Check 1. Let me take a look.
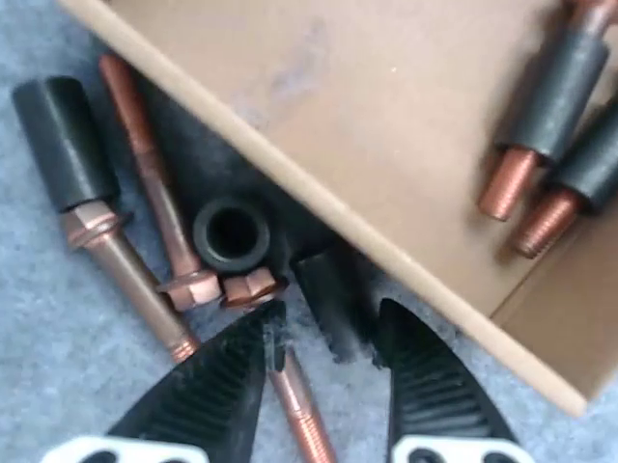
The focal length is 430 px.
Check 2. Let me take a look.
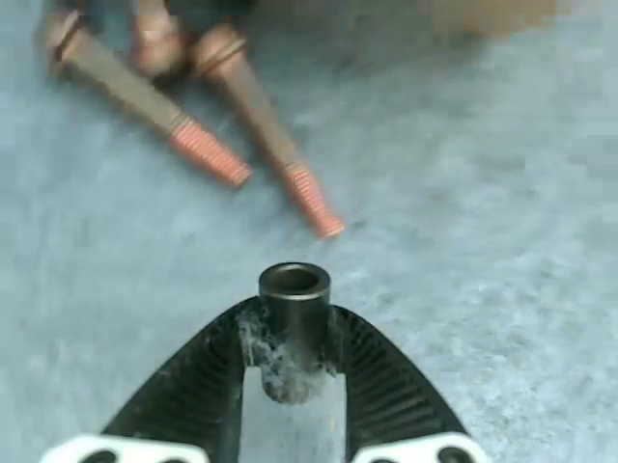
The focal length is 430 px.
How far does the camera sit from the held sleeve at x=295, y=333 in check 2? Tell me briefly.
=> Close to 10.5 centimetres.
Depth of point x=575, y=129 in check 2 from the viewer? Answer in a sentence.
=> It's about 14.3 centimetres away.
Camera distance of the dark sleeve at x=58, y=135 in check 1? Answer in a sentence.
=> The camera is 11.3 centimetres from the dark sleeve at x=58, y=135 in check 1.
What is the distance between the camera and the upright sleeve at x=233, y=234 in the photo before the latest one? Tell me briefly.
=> 11.0 centimetres.
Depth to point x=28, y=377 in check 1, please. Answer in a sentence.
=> I'd estimate 13.2 centimetres.
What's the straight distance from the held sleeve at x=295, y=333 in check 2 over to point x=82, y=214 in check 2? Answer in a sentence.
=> I get 9.7 centimetres.
